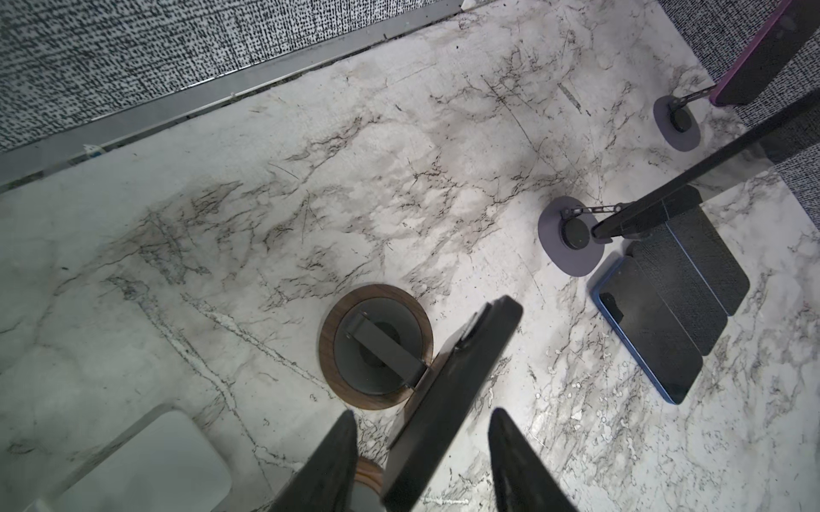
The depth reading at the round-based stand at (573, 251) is 31 centimetres.
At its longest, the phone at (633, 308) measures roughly 15 centimetres.
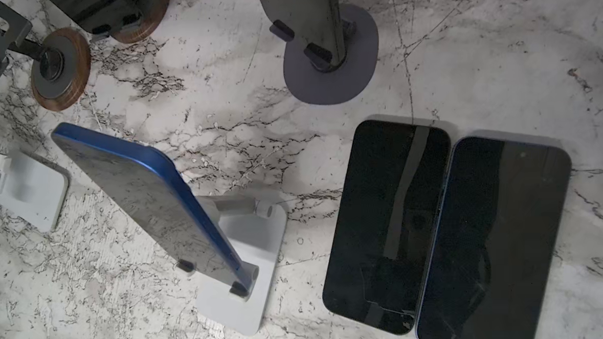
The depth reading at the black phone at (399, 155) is 26 centimetres.
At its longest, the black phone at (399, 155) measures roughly 15 centimetres.
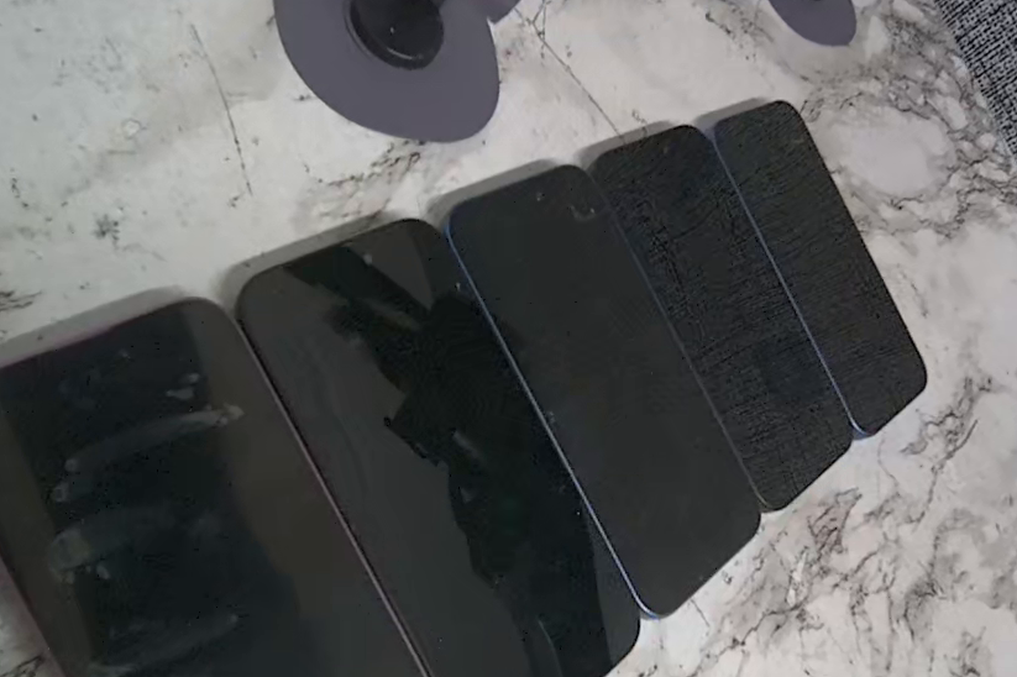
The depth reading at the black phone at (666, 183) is 33 centimetres.
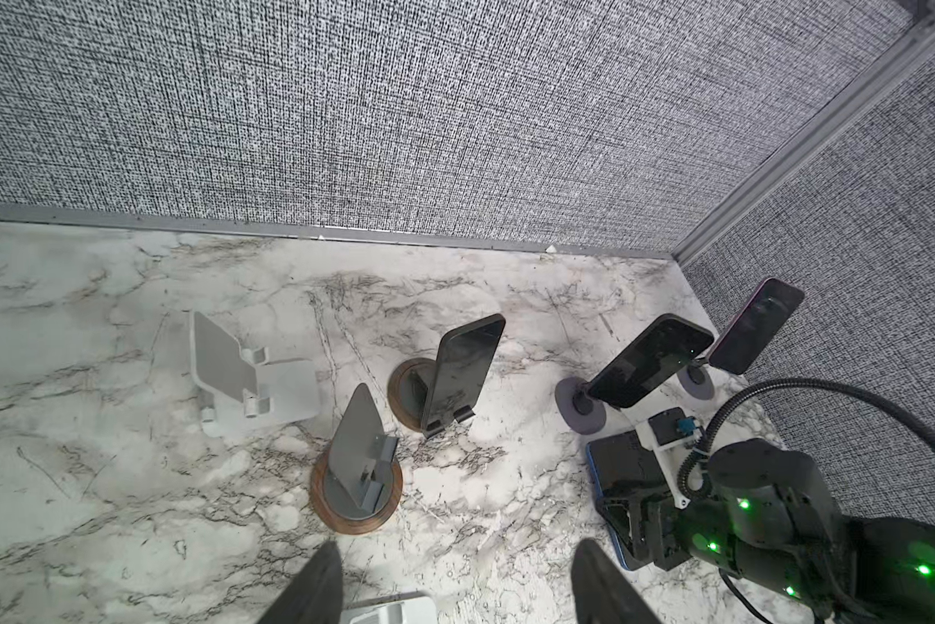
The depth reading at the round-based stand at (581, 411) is 54 centimetres.
